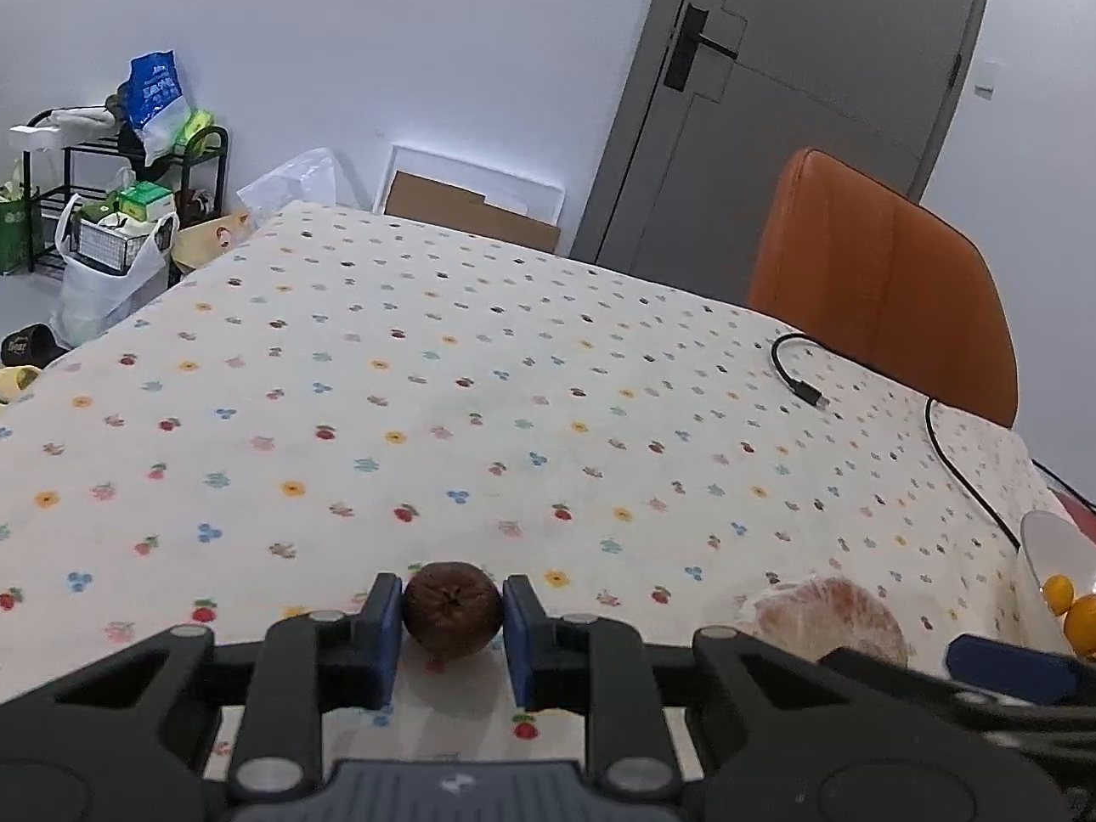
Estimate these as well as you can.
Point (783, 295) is 2.1 cm above the table.
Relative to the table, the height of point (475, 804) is 7.9 cm.
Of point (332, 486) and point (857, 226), point (857, 226) is higher.
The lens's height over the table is 13.9 cm.
